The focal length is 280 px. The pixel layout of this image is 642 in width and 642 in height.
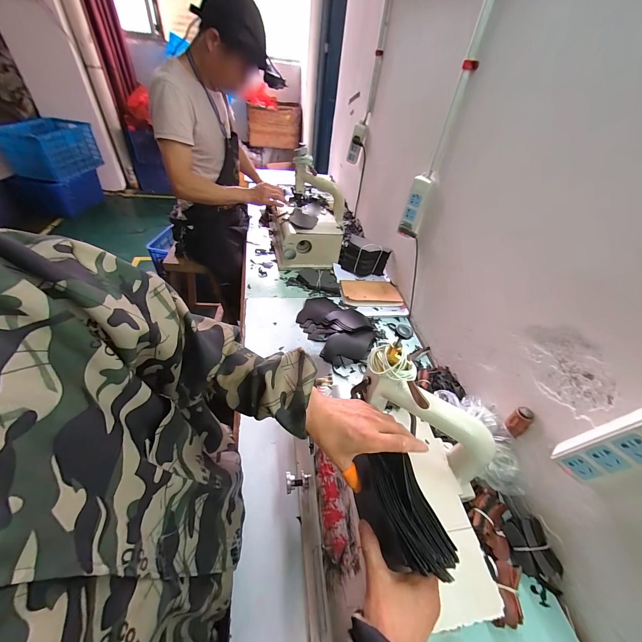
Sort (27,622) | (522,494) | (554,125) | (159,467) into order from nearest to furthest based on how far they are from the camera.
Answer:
(27,622), (159,467), (522,494), (554,125)

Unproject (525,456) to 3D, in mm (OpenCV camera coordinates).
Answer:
(384, 255, 525)

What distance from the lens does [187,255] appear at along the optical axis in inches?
43.07

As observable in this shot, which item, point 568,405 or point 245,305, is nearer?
point 568,405

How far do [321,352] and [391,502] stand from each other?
18.98 inches

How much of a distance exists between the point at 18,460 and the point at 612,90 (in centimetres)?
96.6

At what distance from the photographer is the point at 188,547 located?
0.295 m

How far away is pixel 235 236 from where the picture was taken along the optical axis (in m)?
1.120

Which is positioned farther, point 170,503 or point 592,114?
point 592,114

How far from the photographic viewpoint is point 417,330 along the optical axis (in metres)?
0.902

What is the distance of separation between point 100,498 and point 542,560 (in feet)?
2.182

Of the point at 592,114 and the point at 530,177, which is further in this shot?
the point at 530,177

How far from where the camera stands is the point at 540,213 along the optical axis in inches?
30.00

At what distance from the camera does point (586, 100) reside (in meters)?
0.555

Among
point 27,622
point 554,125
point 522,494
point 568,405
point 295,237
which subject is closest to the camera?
point 27,622

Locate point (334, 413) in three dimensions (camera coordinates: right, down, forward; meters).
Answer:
(0.018, 0.119, 0.359)

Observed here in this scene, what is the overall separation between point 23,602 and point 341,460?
27.7 cm

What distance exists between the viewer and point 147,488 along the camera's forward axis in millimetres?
258

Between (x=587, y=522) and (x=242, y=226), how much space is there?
49.91 inches

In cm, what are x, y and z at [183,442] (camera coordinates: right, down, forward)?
(-17.0, 14.9, 34.3)

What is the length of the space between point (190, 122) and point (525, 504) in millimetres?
1243

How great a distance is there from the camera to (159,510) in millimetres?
271

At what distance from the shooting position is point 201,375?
34.5 centimetres
